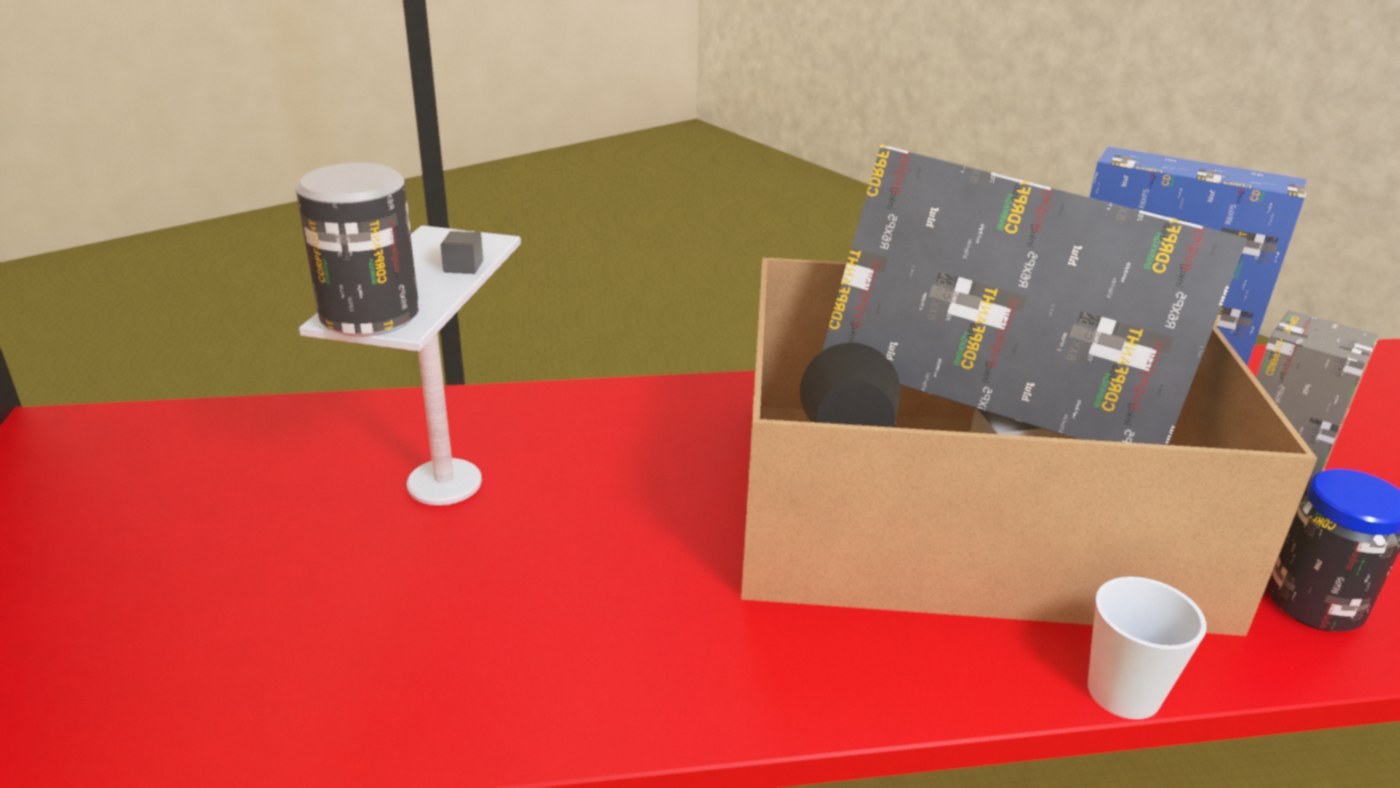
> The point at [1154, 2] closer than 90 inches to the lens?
no
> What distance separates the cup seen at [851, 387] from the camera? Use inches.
approximately 33.2 inches
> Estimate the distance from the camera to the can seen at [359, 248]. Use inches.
approximately 28.8 inches
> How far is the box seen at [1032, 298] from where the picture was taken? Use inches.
approximately 35.2 inches
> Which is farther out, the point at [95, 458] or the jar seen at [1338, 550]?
the point at [95, 458]
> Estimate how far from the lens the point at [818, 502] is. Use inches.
approximately 31.2 inches
